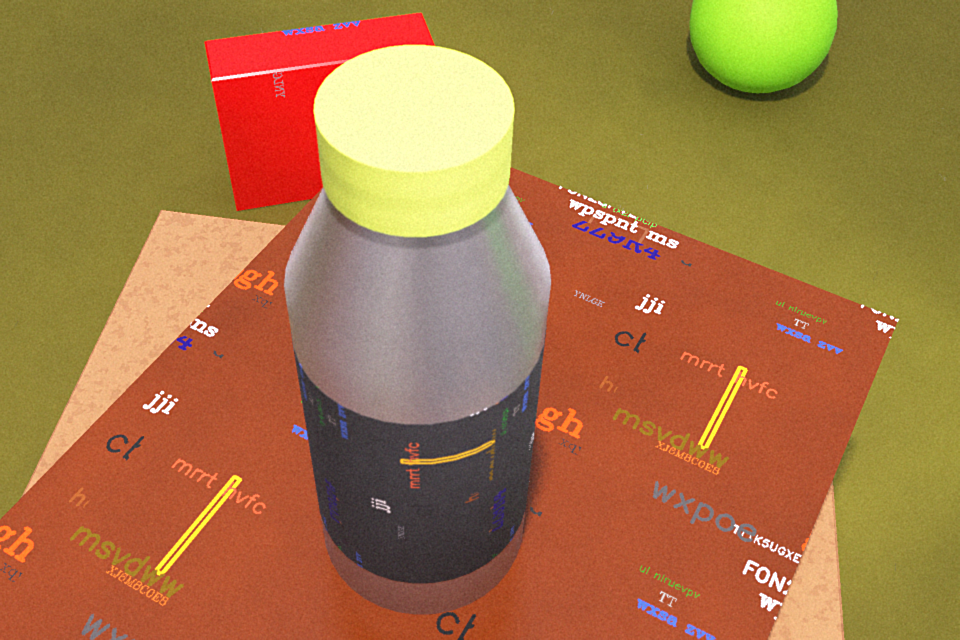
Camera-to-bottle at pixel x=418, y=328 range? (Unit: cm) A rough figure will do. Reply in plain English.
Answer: It's about 17 centimetres away.
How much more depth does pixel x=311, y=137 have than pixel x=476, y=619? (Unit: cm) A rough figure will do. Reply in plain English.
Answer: 21 centimetres farther.
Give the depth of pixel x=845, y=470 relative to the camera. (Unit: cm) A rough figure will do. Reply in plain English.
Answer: I'd estimate 40 centimetres.
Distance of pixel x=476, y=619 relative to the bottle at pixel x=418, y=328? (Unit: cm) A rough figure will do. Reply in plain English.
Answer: That's roughly 10 centimetres.
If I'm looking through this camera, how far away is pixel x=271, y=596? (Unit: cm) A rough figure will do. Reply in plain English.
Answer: About 25 centimetres from the camera.
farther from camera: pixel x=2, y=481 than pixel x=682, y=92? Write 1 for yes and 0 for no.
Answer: 0
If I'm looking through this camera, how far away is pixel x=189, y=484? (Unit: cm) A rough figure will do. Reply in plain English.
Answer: I'd say 26 centimetres.
